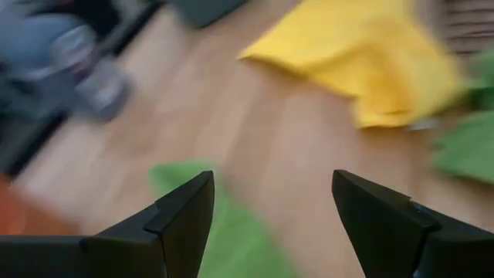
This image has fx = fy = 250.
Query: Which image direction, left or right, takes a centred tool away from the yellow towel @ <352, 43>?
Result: left
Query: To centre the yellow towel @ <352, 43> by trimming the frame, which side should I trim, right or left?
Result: left
